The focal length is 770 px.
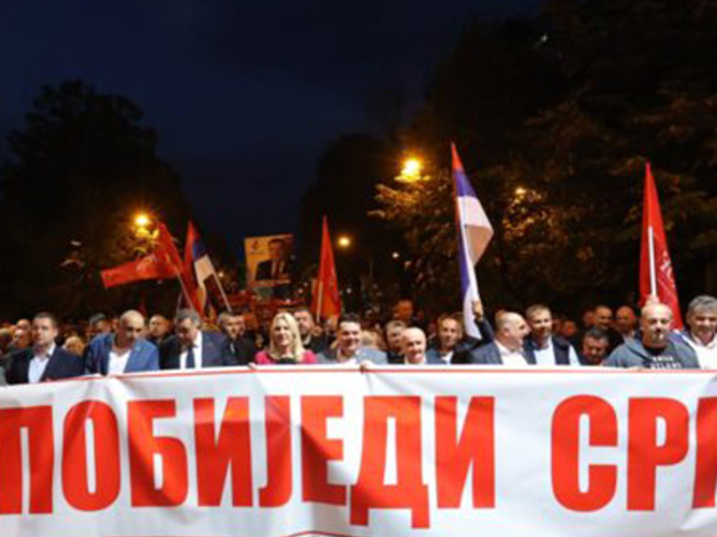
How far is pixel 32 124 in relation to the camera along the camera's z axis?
52671 millimetres

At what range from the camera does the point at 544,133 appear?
18236 mm

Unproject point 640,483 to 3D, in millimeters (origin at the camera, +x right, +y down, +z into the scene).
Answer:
(1919, 1475, 5420)

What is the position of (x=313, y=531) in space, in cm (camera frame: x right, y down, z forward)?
(-31, 183, 529)

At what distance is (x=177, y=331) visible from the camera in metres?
6.97

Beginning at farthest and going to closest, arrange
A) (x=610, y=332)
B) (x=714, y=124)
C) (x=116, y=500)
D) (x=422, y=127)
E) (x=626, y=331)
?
1. (x=422, y=127)
2. (x=714, y=124)
3. (x=610, y=332)
4. (x=626, y=331)
5. (x=116, y=500)

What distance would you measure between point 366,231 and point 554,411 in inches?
1628

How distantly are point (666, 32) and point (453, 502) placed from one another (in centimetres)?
1350

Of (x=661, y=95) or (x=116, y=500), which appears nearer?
(x=116, y=500)

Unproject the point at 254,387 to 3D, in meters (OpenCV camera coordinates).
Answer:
(-0.74, 0.84, 5.41)

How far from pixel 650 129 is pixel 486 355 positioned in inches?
433

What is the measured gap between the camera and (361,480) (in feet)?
17.4

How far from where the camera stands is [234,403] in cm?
539

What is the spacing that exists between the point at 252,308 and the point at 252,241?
1153cm

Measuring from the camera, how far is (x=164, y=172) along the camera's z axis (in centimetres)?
5655

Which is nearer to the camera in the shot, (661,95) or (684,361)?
(684,361)

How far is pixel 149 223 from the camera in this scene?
119 feet

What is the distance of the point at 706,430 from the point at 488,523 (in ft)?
5.38

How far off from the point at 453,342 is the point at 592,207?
10.3 metres

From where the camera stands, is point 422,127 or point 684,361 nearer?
point 684,361

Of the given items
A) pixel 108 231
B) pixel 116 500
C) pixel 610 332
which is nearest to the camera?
pixel 116 500

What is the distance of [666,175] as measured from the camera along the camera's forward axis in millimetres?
14171

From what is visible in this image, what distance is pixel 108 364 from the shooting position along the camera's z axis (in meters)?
6.94
